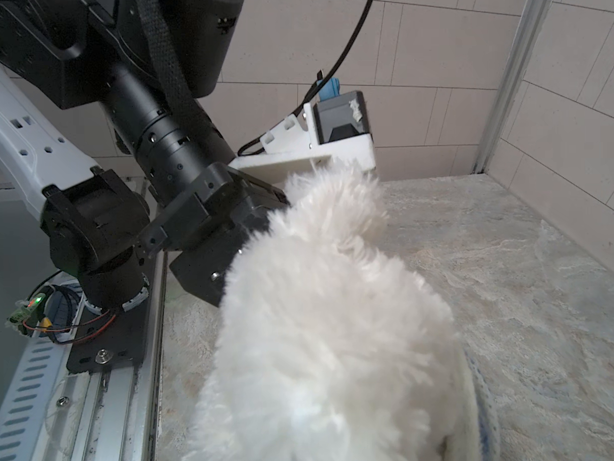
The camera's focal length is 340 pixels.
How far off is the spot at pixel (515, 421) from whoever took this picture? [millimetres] 332mm
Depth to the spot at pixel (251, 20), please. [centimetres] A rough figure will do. 61cm
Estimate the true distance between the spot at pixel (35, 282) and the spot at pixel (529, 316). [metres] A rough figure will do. 0.67m
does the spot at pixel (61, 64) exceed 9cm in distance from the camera Yes
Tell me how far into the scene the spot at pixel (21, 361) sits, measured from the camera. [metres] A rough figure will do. 0.39m
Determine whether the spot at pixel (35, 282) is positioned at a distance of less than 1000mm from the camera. Yes
